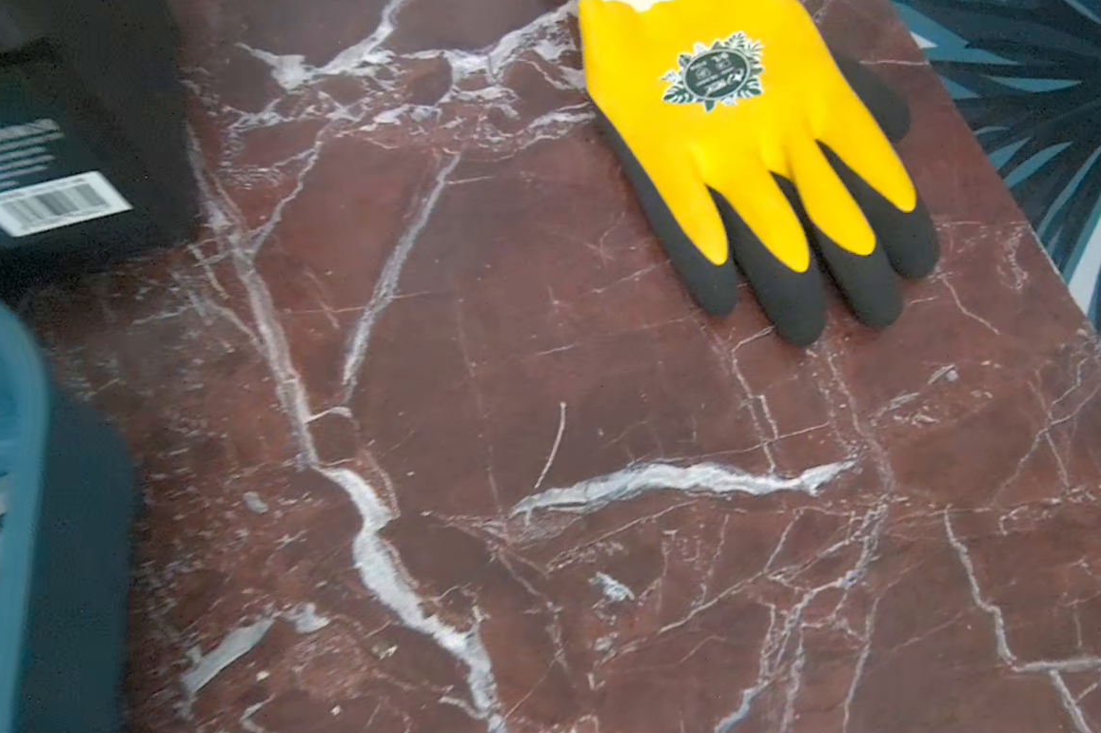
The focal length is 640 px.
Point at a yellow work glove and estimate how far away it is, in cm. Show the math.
Location: (766, 173)
Opposite edges: (623, 166), (835, 58)
Size in pixels = √((835 − 623)² + (166 − 58)²) = 238 px
Physical size ≈ 10.0 cm
Depth = focal length × physical size ÷ size in pixels = 640 × 10.0 ÷ 238 = 26.9 cm
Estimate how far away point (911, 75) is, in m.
0.32
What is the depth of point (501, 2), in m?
0.33
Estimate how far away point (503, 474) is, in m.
0.24
